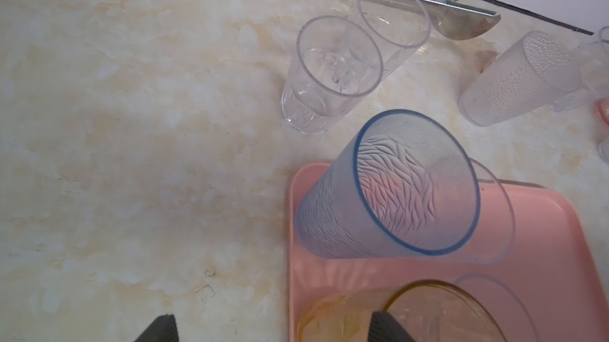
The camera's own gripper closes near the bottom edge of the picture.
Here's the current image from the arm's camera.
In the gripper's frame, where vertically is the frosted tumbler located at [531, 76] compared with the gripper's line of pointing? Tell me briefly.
Approximately 3.5 cm up.

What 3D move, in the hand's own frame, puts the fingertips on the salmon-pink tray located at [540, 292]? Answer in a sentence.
The gripper should go 30.8 cm right, 17.4 cm down and 16.5 cm forward.

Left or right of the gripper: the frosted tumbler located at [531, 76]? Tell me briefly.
My answer: right.

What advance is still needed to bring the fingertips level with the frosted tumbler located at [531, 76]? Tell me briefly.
Approx. 24.7 cm.

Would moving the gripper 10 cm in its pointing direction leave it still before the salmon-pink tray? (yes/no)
Yes

